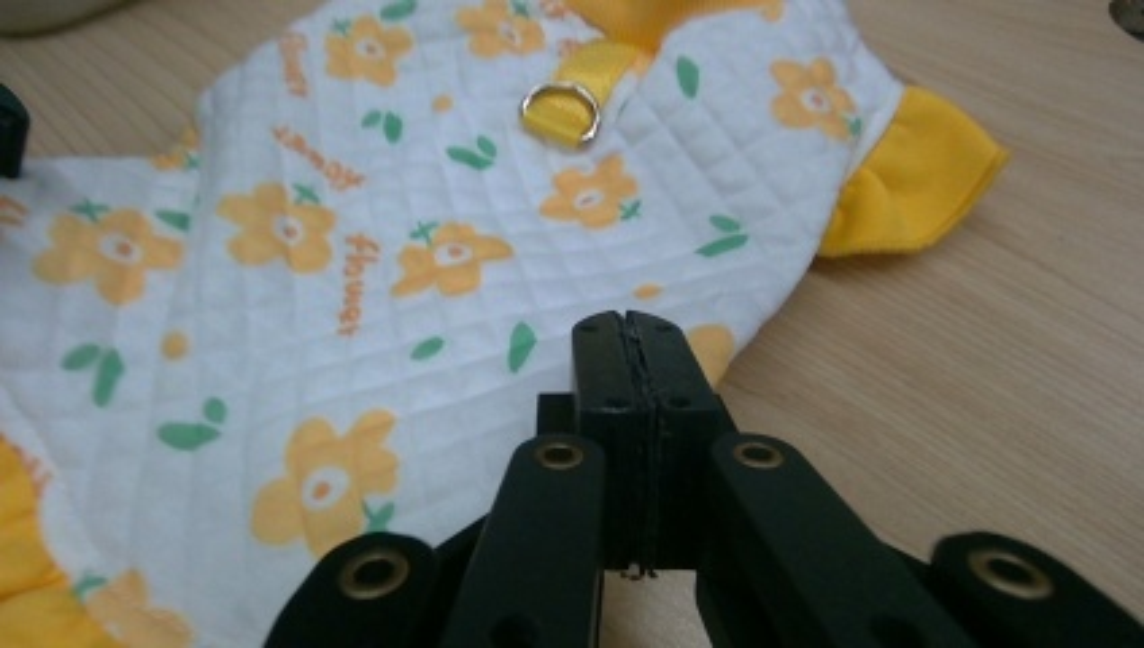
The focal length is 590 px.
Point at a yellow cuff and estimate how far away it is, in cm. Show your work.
Location: (924, 176)
Endpoints: (861, 164), (952, 222)
Size in the image = √((952 − 861)² + (222 − 164)²) = 108 px
Actual size ≈ 2.9 cm
Distance = focal length × actual size / size in the image = 590 × 2.9 / 108 = 15.8 cm
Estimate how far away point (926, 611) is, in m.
0.046
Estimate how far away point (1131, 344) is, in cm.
15.1
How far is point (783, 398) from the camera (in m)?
0.144
